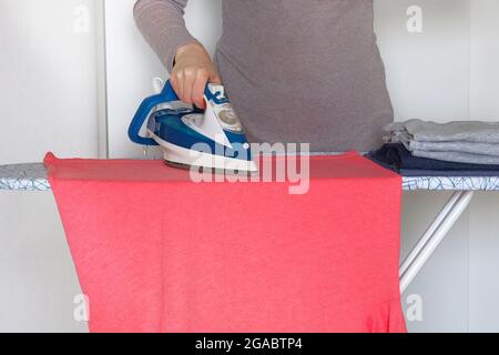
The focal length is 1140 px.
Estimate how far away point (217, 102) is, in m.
2.446
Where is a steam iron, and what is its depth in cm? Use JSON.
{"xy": [194, 131], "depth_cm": 240.8}
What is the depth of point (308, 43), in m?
2.882
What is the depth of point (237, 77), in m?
2.961
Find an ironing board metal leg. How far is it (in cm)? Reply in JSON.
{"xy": [434, 236], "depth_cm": 238.8}
